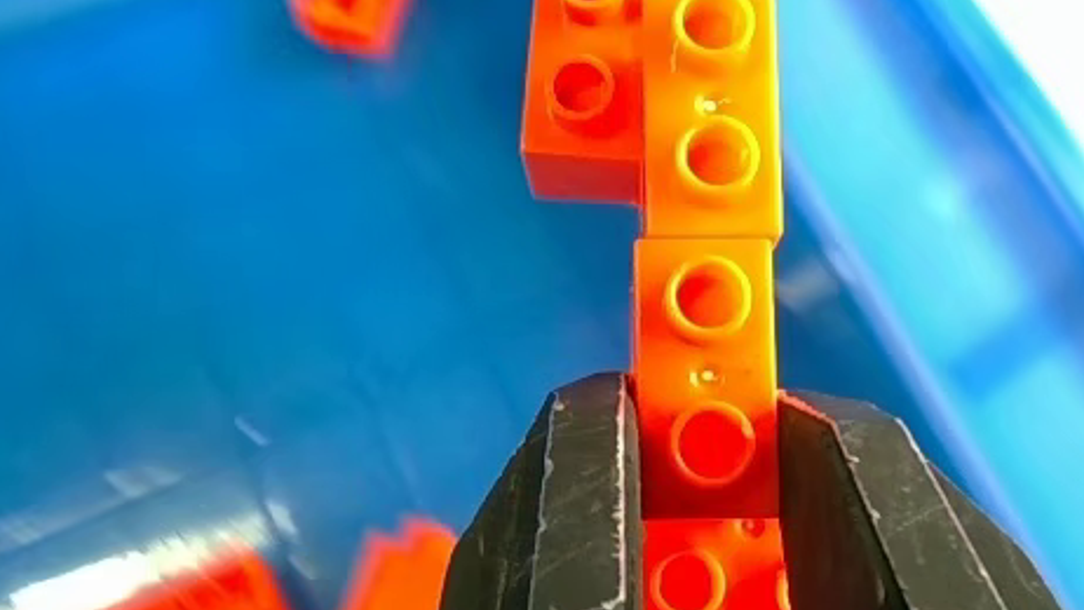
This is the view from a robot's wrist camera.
1. For the orange brick seen at (702,292), is its width over 3 cm?
a: No b: Yes
a: No
2. What's the end-to-end length of the orange brick seen at (702,292)?
a: 3.2 cm b: 2.1 cm
a: 3.2 cm
